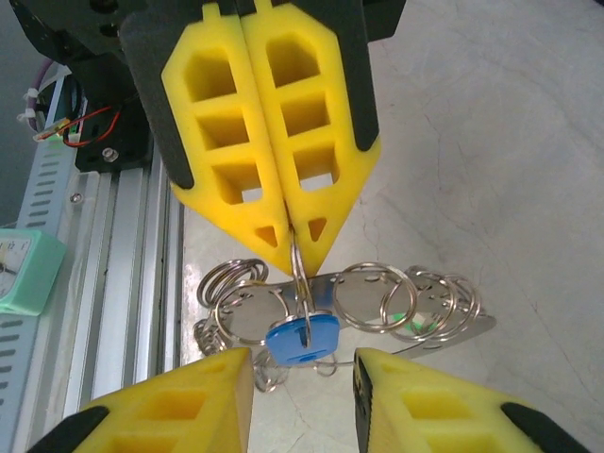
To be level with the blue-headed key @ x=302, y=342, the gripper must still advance 0.018m.
